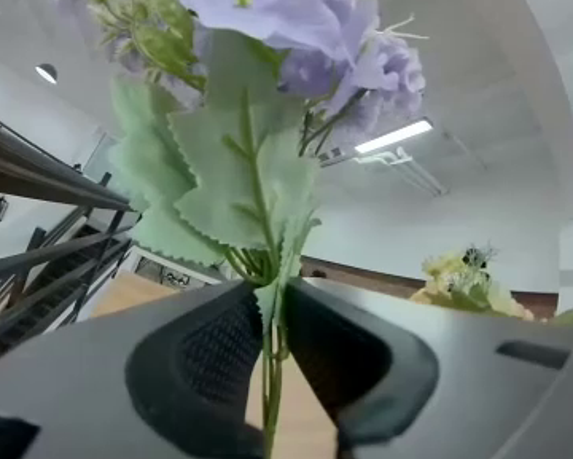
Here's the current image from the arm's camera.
Is the surface at 428,23 or is the surface at 475,93 the farther one from the camera?
the surface at 475,93
Estimate, in the real 3D scene, the distance from the surface at 325,271 to the surface at 69,62. (in meters)
8.26 metres
What's the straight distance from the surface at 128,298 over to the surface at 411,206 in meters?
4.60 metres
How far is the surface at 325,271 from where the picture was taken in meters?
6.03 metres
Please tell me the depth of the surface at 69,62 as seen from the camera. (in meters)
3.53 metres
Does the surface at 411,206 sit beyond the 2 metres mark from the camera? Return a boolean.
true
The surface at 128,298 and the surface at 389,7: which is further from the camera?
the surface at 389,7
